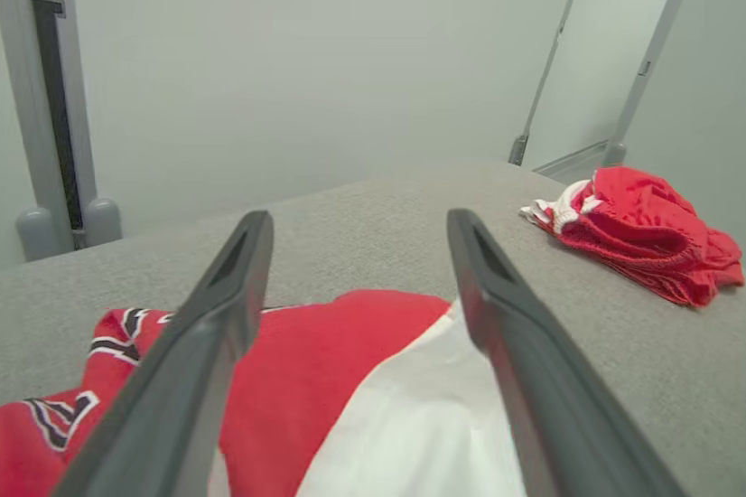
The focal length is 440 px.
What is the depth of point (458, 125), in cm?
107.7
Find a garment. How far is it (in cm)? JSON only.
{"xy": [620, 218], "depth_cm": 36.2}
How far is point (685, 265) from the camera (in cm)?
34.6
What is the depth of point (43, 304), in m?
0.241
